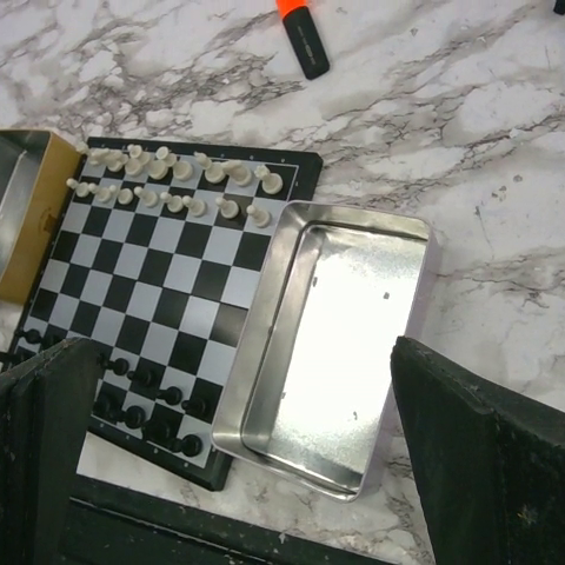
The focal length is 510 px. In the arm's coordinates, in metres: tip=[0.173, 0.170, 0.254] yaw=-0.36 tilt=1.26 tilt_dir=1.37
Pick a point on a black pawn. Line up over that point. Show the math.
Black pawn: at (171, 394)
Where the gripper would land: (410, 418)
Error right in the picture: about -0.183 m
Error up in the picture: about 0.025 m
Picture right, in the arm's axes = (cos(yaw), sin(yaw)) = (cos(-0.36), sin(-0.36)) = (0.936, -0.352)
Picture up, in the arm's axes = (-sin(yaw), cos(yaw)) = (0.352, 0.936)
Move = error right * picture right + error up * picture up = -0.183 * (0.936, -0.352) + 0.025 * (0.352, 0.936) = (-0.162, 0.088) m
Goal = tip + move = (0.173, 0.170) + (-0.162, 0.088) = (0.011, 0.258) m
Length of the move = sqrt((-0.162)^2 + 0.088^2) = 0.184 m
Lined up already (within 0.02 m)? 0.184 >= 0.02, so no
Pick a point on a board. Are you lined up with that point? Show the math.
Board: at (147, 279)
Where the gripper would land: (410, 418)
Error right in the picture: about -0.217 m
Error up in the picture: about 0.132 m
Picture right, in the arm's axes = (cos(yaw), sin(yaw)) = (cos(-0.36), sin(-0.36)) = (0.936, -0.352)
Picture up, in the arm's axes = (-sin(yaw), cos(yaw)) = (0.352, 0.936)
Move = error right * picture right + error up * picture up = -0.217 * (0.936, -0.352) + 0.132 * (0.352, 0.936) = (-0.157, 0.200) m
Goal = tip + move = (0.173, 0.170) + (-0.157, 0.200) = (0.016, 0.370) m
Length of the move = sqrt((-0.157)^2 + 0.200^2) = 0.254 m
Lined up (within 0.02 m)? 0.254 >= 0.02, so no
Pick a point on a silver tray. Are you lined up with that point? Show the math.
Silver tray: at (345, 277)
Where the gripper would land: (410, 418)
Error right in the picture: about -0.038 m
Error up in the picture: about 0.109 m
Picture right, in the arm's axes = (cos(yaw), sin(yaw)) = (cos(-0.36), sin(-0.36)) = (0.936, -0.352)
Picture up, in the arm's axes = (-sin(yaw), cos(yaw)) = (0.352, 0.936)
Move = error right * picture right + error up * picture up = -0.038 * (0.936, -0.352) + 0.109 * (0.352, 0.936) = (0.003, 0.115) m
Goal = tip + move = (0.173, 0.170) + (0.003, 0.115) = (0.176, 0.285) m
Length of the move = sqrt(0.003^2 + 0.115^2) = 0.115 m
Lined up (within 0.02 m)? 0.115 >= 0.02, so no
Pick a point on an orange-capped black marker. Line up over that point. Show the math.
Orange-capped black marker: at (310, 52)
Where the gripper would land: (410, 418)
Error right in the picture: about -0.051 m
Error up in the picture: about 0.322 m
Picture right, in the arm's axes = (cos(yaw), sin(yaw)) = (cos(-0.36), sin(-0.36)) = (0.936, -0.352)
Picture up, in the arm's axes = (-sin(yaw), cos(yaw)) = (0.352, 0.936)
Move = error right * picture right + error up * picture up = -0.051 * (0.936, -0.352) + 0.322 * (0.352, 0.936) = (0.066, 0.319) m
Goal = tip + move = (0.173, 0.170) + (0.066, 0.319) = (0.239, 0.489) m
Length of the move = sqrt(0.066^2 + 0.319^2) = 0.326 m
Lined up already (within 0.02 m)? 0.326 >= 0.02, so no
